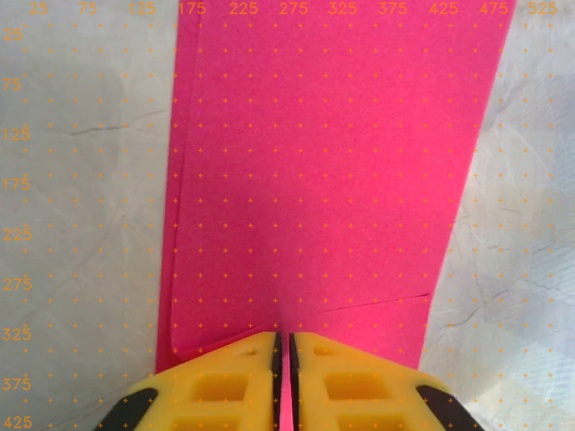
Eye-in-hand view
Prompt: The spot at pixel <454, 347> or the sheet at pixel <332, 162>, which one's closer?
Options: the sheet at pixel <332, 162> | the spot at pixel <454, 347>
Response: the sheet at pixel <332, 162>

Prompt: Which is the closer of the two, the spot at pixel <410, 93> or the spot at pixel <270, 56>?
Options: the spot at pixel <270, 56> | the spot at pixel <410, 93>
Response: the spot at pixel <270, 56>

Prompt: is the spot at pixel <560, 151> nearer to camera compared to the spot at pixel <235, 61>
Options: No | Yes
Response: No

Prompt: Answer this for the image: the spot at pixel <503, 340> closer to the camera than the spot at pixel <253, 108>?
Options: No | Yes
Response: No

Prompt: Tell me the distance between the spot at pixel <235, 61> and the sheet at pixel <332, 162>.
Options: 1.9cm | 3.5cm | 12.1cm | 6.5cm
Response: 3.5cm

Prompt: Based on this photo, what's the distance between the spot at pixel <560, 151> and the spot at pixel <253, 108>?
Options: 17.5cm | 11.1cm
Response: 17.5cm

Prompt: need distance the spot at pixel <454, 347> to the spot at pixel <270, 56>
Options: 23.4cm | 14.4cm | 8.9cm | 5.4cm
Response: 14.4cm

